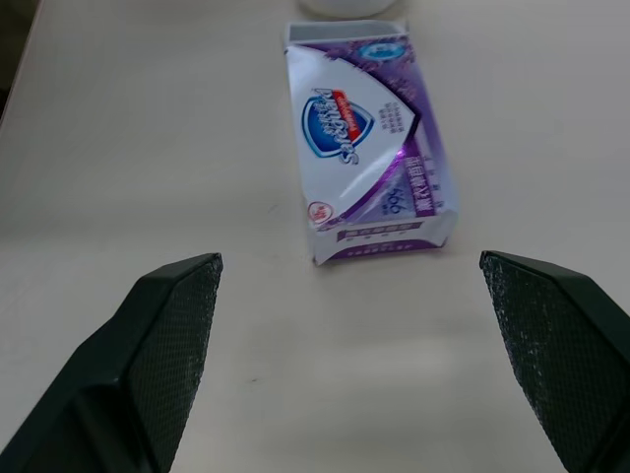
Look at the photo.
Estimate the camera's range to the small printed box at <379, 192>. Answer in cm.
Somewhere near 14.8 centimeters.
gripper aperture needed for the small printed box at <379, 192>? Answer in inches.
It's about 2.3 inches across.
